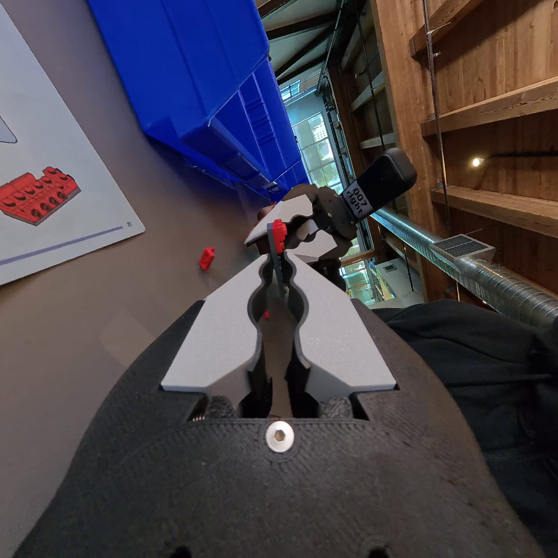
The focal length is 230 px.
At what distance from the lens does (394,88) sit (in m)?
3.980

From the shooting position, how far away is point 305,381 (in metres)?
0.073

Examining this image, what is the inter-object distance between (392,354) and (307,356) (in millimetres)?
27

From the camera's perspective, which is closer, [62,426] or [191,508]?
[191,508]

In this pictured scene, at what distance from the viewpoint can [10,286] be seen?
0.251 ft

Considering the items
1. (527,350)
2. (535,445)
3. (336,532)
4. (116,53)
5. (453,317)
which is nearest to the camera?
(336,532)

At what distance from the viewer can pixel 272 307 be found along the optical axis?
32.9cm

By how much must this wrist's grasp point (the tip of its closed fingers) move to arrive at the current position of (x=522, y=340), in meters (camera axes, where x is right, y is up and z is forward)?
(0.317, -0.096, 0.153)

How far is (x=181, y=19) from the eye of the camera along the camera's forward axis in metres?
0.143

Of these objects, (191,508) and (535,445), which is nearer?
(191,508)

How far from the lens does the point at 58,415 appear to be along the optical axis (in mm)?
77

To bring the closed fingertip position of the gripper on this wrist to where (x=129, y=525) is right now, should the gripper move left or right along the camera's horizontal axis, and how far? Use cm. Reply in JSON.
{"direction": "left", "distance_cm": 2.5}

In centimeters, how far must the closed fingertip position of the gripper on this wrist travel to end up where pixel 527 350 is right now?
36.0

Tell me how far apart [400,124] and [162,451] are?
214.84 inches

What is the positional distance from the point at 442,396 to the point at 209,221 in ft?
0.718

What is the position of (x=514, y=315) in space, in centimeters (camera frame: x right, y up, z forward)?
(242.5, -37.9, 241.3)

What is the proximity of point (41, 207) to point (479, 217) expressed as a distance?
5113 mm

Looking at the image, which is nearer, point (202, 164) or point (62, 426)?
point (62, 426)

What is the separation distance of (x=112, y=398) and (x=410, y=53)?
5665mm

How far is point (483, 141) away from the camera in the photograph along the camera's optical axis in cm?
334.3

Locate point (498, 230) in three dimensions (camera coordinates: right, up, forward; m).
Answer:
(3.361, 0.742, 3.588)

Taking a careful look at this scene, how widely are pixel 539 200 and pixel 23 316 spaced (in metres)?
4.299

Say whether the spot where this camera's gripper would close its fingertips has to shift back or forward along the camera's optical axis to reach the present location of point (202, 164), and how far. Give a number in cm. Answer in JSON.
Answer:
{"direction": "forward", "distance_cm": 8.7}

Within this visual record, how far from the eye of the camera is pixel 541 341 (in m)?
0.282

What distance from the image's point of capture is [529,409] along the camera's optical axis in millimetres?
257

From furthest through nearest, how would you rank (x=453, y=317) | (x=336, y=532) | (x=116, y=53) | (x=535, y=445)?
(x=453, y=317), (x=535, y=445), (x=116, y=53), (x=336, y=532)

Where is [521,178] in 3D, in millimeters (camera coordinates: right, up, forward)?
(3047, 1269, 2941)
